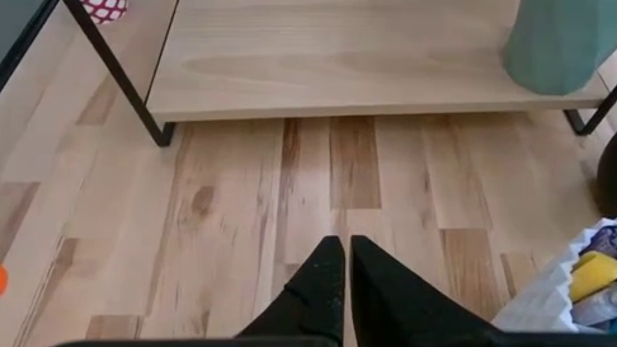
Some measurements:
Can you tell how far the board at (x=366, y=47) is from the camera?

about 16 in

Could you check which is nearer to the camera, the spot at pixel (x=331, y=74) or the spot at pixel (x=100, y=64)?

the spot at pixel (x=331, y=74)

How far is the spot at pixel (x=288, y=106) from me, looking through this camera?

about 14 in

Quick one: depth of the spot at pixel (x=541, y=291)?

about 8 in

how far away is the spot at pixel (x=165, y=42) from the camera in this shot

about 16 in

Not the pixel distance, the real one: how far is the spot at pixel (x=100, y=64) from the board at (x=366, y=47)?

about 12 in

